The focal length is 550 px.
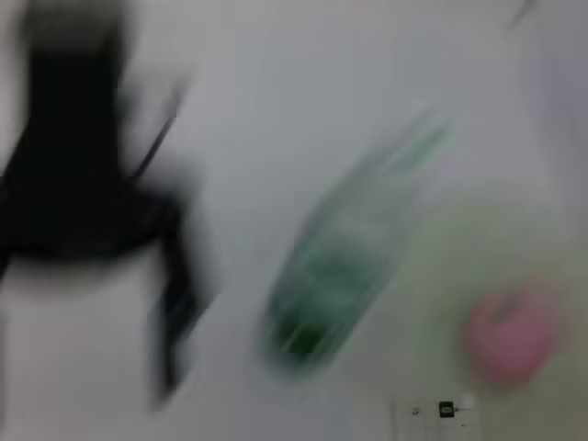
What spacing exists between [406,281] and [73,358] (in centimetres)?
26.0

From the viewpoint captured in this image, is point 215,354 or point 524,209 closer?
point 215,354

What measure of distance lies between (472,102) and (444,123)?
0.219 ft

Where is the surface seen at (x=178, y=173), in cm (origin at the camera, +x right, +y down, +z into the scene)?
(-10.3, -4.1, 47.1)

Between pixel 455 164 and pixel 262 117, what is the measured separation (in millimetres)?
207

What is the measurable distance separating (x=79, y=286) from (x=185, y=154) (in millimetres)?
150

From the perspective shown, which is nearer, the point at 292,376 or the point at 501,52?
the point at 292,376

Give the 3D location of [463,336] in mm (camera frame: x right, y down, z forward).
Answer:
(129, 91, 443)

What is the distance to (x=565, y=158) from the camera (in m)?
0.59

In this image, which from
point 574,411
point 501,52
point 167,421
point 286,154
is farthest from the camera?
point 501,52

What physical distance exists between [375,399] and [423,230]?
0.559 ft

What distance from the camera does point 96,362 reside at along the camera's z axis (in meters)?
0.36

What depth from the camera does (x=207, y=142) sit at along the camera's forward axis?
0.50 m

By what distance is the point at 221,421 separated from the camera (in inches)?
14.34

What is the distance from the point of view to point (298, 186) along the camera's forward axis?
1.654ft

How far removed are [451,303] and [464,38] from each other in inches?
16.61

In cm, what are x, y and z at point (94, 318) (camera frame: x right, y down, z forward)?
(-13.9, 6.5, 37.9)

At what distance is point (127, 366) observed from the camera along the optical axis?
36.7 cm

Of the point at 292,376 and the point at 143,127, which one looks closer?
the point at 292,376

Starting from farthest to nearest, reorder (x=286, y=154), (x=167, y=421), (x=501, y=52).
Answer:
(x=501, y=52) → (x=286, y=154) → (x=167, y=421)

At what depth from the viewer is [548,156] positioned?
61.6 cm

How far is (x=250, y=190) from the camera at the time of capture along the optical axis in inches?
19.08

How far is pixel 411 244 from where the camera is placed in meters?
0.49
